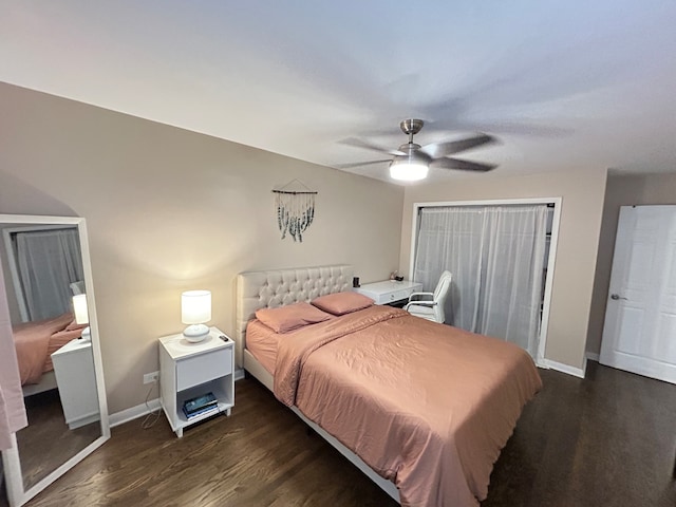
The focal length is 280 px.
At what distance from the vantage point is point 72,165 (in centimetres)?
199

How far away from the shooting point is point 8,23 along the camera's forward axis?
46.0 inches

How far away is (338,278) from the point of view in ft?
12.6

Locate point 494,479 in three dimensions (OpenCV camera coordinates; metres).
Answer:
(1.08, 1.55, 1.95)

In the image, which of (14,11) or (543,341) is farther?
(543,341)

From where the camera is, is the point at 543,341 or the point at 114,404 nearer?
the point at 114,404

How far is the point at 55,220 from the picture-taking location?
1833 millimetres

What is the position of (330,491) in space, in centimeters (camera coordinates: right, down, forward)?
(-5, 152, 180)

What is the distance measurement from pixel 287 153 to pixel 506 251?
123 inches

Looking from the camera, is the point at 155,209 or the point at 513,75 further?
the point at 155,209

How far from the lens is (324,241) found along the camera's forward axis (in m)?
3.75

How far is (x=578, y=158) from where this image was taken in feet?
9.37

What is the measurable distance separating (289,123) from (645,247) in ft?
14.3

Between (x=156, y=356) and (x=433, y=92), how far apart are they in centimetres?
295

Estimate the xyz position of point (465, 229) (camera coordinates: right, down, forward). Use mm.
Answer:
(1910, -357, 4238)

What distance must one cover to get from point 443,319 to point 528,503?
223 cm

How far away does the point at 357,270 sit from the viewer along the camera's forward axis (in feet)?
14.0

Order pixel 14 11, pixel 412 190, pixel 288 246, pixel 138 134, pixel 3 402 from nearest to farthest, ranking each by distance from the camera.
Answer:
pixel 14 11
pixel 3 402
pixel 138 134
pixel 288 246
pixel 412 190

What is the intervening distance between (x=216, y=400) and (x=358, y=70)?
2.69 meters

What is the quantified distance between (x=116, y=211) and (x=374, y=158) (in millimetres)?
2456

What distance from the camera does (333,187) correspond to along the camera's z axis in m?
3.76

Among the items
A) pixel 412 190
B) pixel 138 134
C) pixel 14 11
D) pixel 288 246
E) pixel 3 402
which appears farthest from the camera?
pixel 412 190

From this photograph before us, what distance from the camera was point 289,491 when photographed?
1.79 meters
